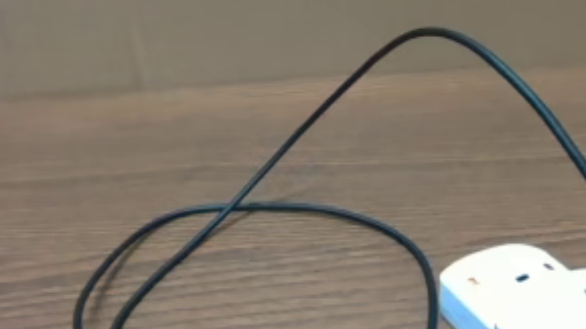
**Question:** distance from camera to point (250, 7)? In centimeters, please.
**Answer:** Around 58.7 centimeters.

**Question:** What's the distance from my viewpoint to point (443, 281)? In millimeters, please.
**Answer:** Around 325 millimeters.

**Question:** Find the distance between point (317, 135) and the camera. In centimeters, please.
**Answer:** Around 51.6 centimeters.

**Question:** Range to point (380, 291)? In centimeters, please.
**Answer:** Around 35.9 centimeters.

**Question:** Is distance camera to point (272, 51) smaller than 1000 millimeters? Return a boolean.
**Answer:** True

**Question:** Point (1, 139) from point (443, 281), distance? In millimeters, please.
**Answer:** Around 408 millimeters.

